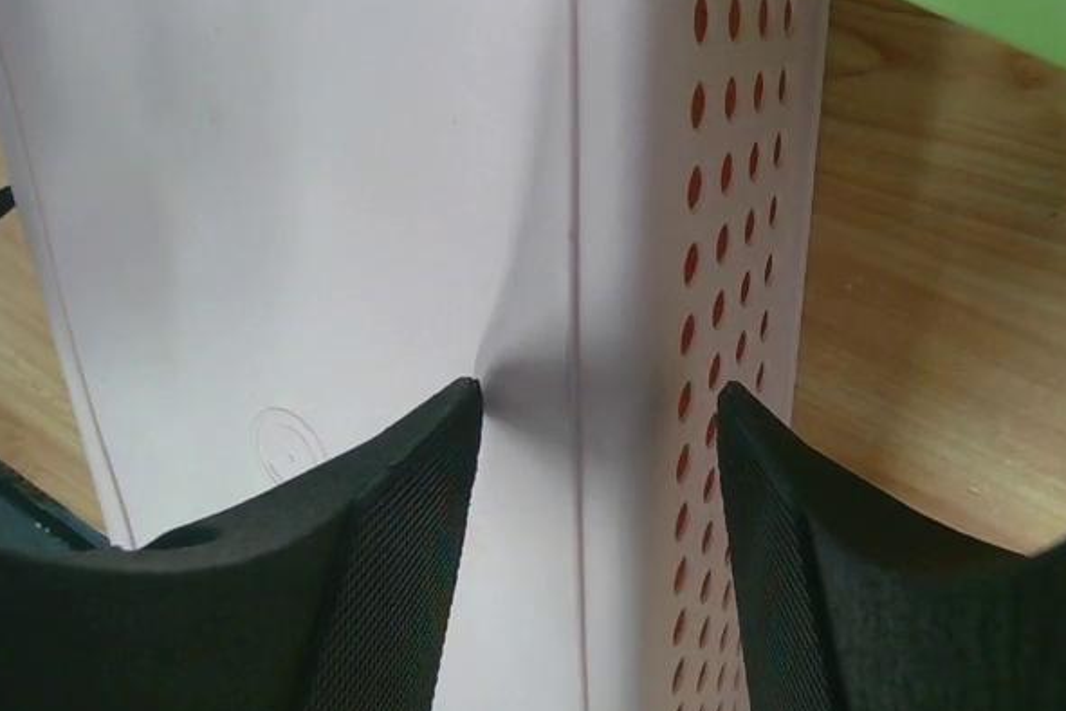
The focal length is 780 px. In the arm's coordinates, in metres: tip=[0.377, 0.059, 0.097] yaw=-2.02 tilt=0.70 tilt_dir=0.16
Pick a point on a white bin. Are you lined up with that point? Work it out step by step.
White bin: pixel (408, 101)
Spot straight below the gripper: (596, 398)
Error right in the image ~ -0.031 m
Error up in the image ~ 0.055 m
Image right, in the arm's axes = (cos(yaw), sin(yaw)) = (cos(-2.02), sin(-2.02)) = (-0.434, -0.901)
Image up, in the arm's axes = (-sin(yaw), cos(yaw)) = (0.901, -0.434)
Move = error right * image right + error up * image up = -0.031 * (-0.434, -0.901) + 0.055 * (0.901, -0.434) = (0.063, 0.004) m
New position = tip + move = (0.377, 0.059) + (0.063, 0.004) = (0.440, 0.063) m
Distance to move = sqrt(0.063**2 + 0.004**2) = 0.063 m
Lined up (within 0.02 m)? 0.063 >= 0.02, so no
